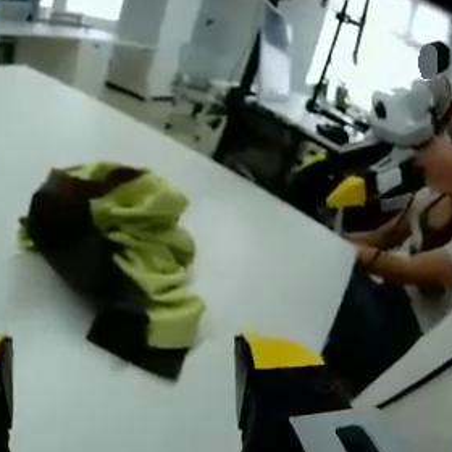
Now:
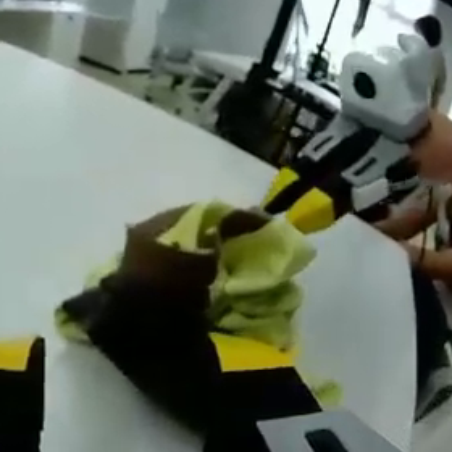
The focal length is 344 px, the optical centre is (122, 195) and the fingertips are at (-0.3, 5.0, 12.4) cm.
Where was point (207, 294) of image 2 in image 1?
[89, 207]
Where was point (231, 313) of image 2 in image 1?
[119, 232]
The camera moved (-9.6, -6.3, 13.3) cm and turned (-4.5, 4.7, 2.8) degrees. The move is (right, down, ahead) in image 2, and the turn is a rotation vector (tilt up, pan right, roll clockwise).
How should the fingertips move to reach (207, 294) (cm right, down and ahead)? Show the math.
Same point in image 1: (89, 207)
Lens distortion: small
Corrected for the turn = (89, 207) rotated by (4.5, -4.7, -2.8) degrees = (60, 182)
Shift in x = 60 - 207 = -147 px
Pixels from centre = 60 - 122 = -62 px
Depth = (focal length * move right - pixels from centre * move ahead) / shift = (344 * (-9.6) - (-62) * 13.3) / (-147) = (-3302.4 - (-824.6)) / (-147) = -2477.8 / (-147) = 16.9 cm
Right of the camera ≈ 4.4 cm
Down from the camera ≈ 5.1 cm
Offset = (right, down, depth) - fingertips = (4.4, 5.1, 16.9) - (-0.3, 5.0, 12.4) = (4.7, 0.1, 4.5) cm
Between the fingers? no
